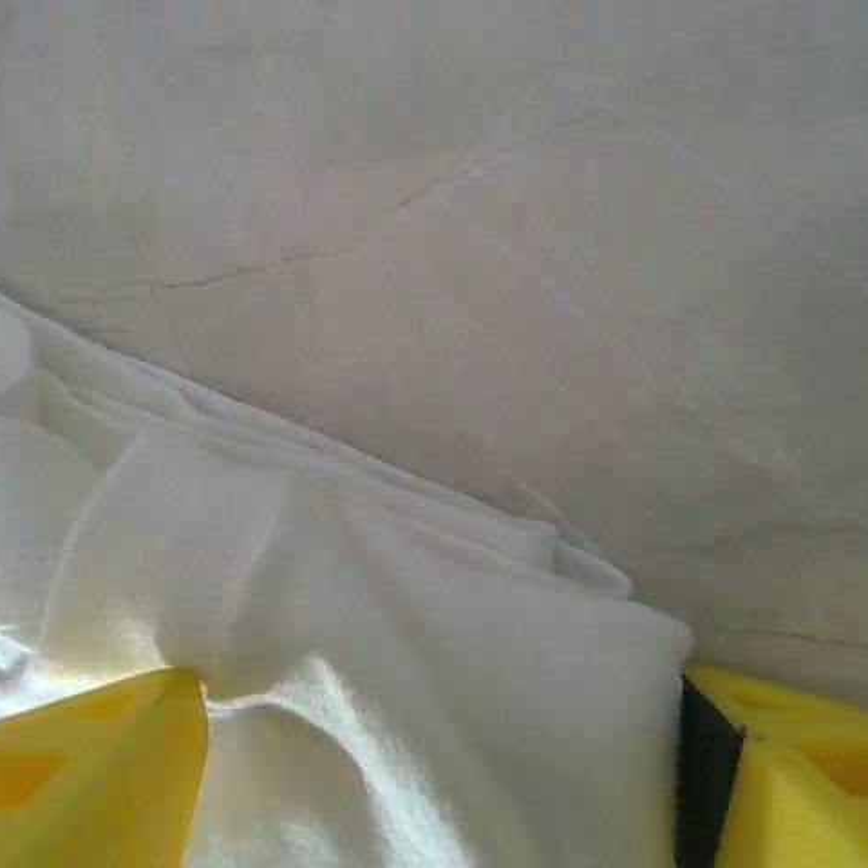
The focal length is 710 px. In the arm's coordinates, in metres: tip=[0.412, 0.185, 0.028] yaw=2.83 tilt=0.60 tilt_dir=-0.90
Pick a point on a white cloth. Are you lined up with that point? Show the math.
White cloth: pixel (443, 688)
Where the gripper would land, going straight down: (427, 704)
Gap right in the image ≈ 0.007 m
Gap up in the image ≈ 0.008 m
Image right, in the arm's axes = (cos(yaw), sin(yaw)) = (cos(2.83), sin(2.83)) = (-0.952, 0.307)
Image up, in the arm's axes = (-sin(yaw), cos(yaw)) = (-0.307, -0.952)
Move = gap right * image right + gap up * image up = 0.007 * (-0.952, 0.307) + 0.008 * (-0.307, -0.952) = (-0.009, -0.005) m
New position = tip + move = (0.412, 0.185) + (-0.009, -0.005) = (0.403, 0.180) m
Length of the move = sqrt((-0.009)^2 + (-0.005)^2) = 0.010 m
Lined up (within 0.02 m)? 0.010 < 0.02, so yes
